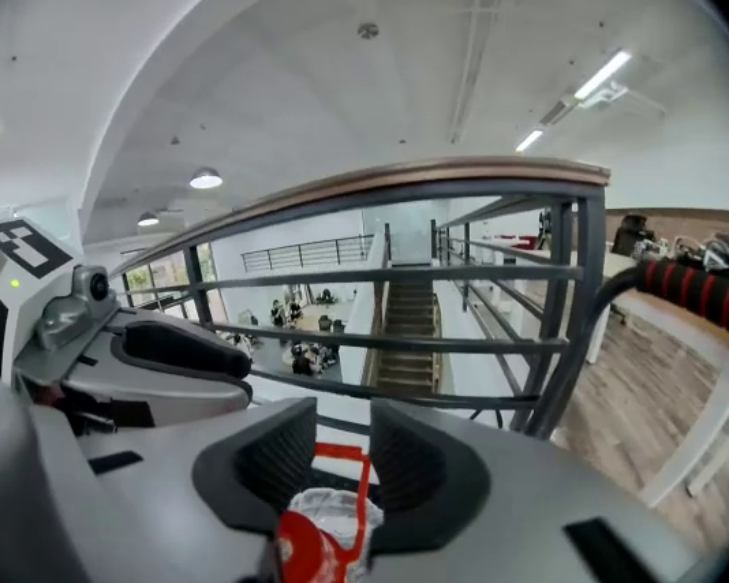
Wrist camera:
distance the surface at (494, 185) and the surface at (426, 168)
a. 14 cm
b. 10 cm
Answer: a. 14 cm
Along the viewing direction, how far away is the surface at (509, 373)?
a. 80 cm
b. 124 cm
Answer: a. 80 cm
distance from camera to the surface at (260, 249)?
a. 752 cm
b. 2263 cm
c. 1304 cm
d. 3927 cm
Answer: a. 752 cm
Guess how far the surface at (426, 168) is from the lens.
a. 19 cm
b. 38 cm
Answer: b. 38 cm
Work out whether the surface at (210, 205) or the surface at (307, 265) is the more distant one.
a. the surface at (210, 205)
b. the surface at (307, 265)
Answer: b. the surface at (307, 265)
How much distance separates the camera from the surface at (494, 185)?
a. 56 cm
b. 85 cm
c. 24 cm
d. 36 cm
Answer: d. 36 cm
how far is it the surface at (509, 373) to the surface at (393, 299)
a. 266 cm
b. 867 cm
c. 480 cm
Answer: c. 480 cm
